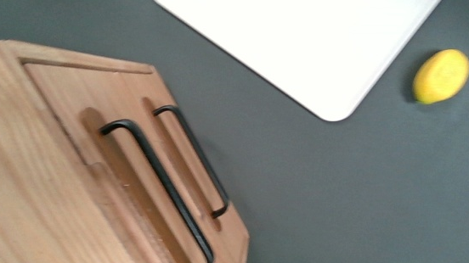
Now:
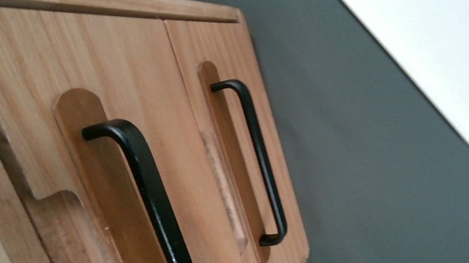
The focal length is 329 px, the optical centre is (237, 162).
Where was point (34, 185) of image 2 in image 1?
[86, 156]
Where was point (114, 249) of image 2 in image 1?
[133, 198]
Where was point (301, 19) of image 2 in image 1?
[198, 64]
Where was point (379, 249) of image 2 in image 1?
[295, 212]
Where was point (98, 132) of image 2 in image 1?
[111, 127]
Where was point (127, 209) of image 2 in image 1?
[133, 177]
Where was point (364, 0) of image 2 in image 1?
[235, 45]
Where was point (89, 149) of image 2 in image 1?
[105, 140]
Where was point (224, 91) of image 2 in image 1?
[162, 114]
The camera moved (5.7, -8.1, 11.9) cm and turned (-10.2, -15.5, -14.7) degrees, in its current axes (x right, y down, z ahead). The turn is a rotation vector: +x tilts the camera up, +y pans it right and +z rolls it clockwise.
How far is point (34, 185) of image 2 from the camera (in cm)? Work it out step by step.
Same point in image 1: (86, 156)
Lens distortion: small
Without the rotation = (86, 156) rotated by (10.2, 15.5, 14.7) degrees = (194, 74)
Disparity in x = 194 − 34 = 160 px
Pixels from centre = 194 − 237 = -43 px
Depth = (focal length × move right − pixels from centre × move ahead) ÷ disparity = (329 × 5.7 − (-43) × 11.9) ÷ 160 = (1875.3 − (-511.7)) ÷ 160 = 2387 ÷ 160 = 14.9 cm
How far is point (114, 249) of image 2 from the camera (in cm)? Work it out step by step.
Same point in image 1: (133, 198)
Lens distortion: small
Without the rotation = (133, 198) rotated by (10.2, 15.5, 14.7) degrees = (226, 124)
Disparity in y = 124 − 249 = -125 px
Pixels from centre = 124 − 162 = -38 px
Depth = (focal length × move down − pixels from centre × move ahead) ÷ disparity = (329 × (-8.1) − (-38) × 11.9) ÷ (-125) = (-2664.9 − (-452.2)) ÷ (-125) = -2212.7 ÷ (-125) = 17.7 cm
